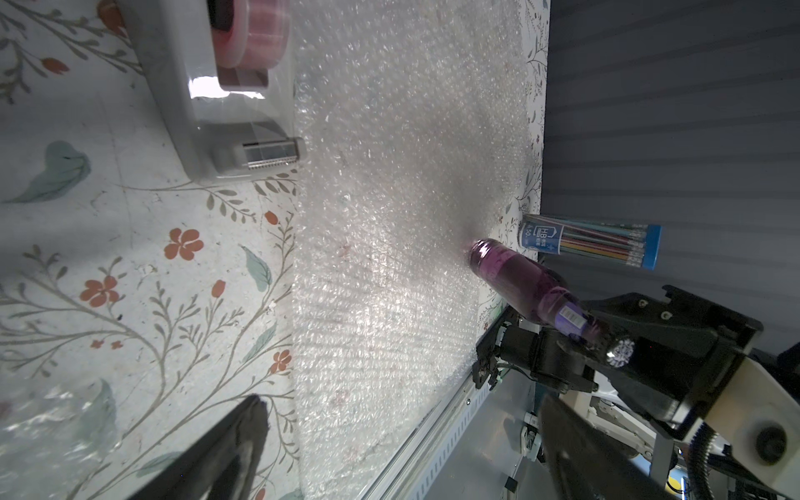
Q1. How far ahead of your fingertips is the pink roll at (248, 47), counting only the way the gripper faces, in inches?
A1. 3.0

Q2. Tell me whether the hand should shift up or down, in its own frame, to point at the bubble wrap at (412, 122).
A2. up

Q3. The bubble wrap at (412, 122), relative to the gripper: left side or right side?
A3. right

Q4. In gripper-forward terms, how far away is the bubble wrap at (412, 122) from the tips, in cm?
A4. 22.8

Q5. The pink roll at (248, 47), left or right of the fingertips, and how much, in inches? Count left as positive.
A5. 2.5

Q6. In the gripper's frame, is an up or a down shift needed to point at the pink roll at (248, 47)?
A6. up

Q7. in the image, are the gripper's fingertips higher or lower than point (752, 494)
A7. higher

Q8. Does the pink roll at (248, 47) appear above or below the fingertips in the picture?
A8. above

